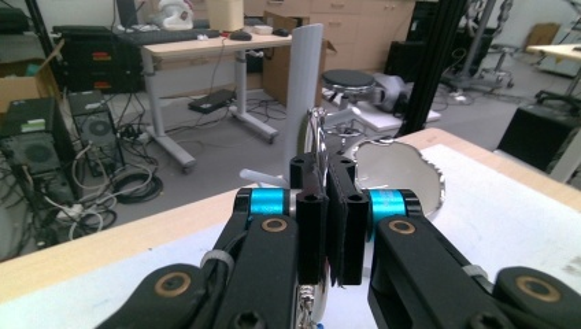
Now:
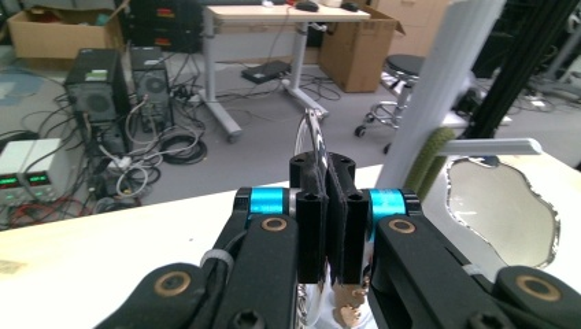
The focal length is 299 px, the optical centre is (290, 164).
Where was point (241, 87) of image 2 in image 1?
[190, 118]
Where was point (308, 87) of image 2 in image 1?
[256, 110]
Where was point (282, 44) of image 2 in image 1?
[223, 73]
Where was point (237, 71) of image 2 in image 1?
[184, 105]
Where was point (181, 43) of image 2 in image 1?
[122, 84]
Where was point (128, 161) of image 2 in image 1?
[79, 208]
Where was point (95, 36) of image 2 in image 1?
[26, 87]
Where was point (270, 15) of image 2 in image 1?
[207, 48]
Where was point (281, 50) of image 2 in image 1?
[223, 79]
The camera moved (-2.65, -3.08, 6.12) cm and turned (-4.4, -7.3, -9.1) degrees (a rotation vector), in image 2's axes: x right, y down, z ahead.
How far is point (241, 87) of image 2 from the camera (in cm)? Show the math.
Same point in image 1: (190, 118)
Lens distortion: small
With the camera's turn undone = (190, 118) rotated by (4.4, 7.3, 9.1) degrees = (240, 84)
Shift in y = 84 - 87 = -3 px, too small to triangulate
Depth by eye ≈ 209.8 cm
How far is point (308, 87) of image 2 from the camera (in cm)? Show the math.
Same point in image 1: (256, 110)
Lens distortion: small
With the camera's turn undone = (256, 110) rotated by (4.4, 7.3, 9.1) degrees = (305, 85)
Shift in x = 305 - 308 = -3 px, too small to triangulate
Depth by eye ≈ 225.6 cm
